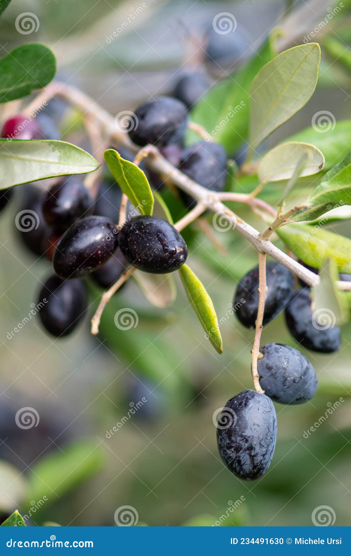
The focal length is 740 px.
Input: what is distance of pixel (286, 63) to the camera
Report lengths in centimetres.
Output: Around 19.0 centimetres.
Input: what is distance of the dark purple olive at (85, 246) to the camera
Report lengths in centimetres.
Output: Around 18.8 centimetres.
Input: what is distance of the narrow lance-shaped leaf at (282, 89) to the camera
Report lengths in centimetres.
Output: Around 19.7 centimetres.
